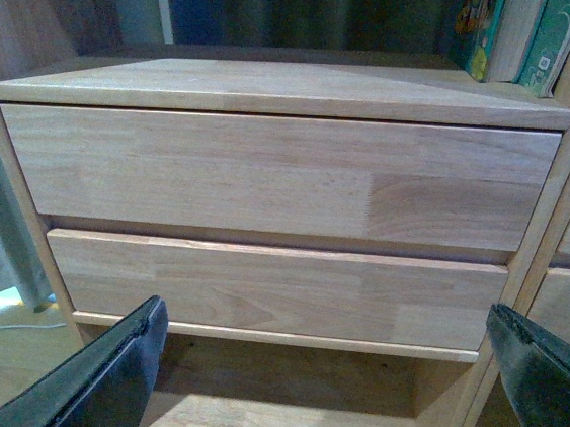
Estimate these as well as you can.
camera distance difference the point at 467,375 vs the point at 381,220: 11 cm
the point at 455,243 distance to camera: 42 cm
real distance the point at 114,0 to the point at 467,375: 76 cm
